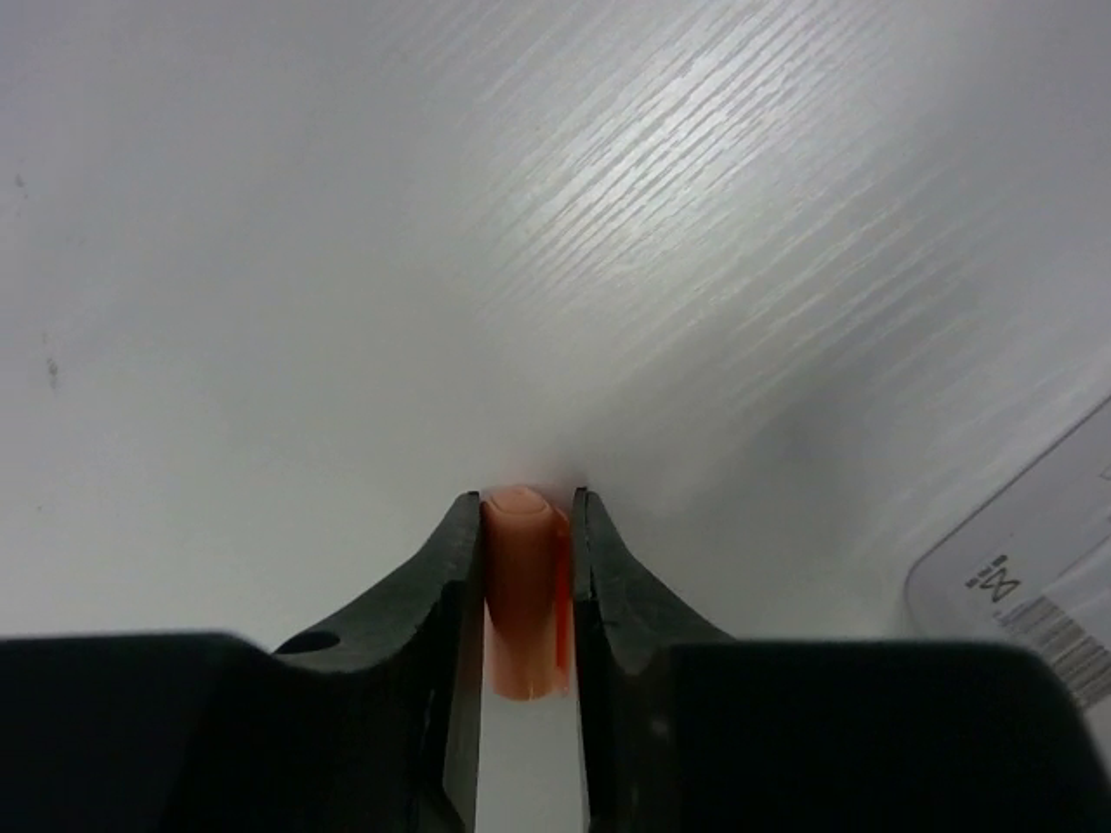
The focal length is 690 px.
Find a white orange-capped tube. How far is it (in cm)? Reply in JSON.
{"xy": [526, 530], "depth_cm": 12.9}
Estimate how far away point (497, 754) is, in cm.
16.5
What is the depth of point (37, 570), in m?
0.181
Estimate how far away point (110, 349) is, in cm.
16.4
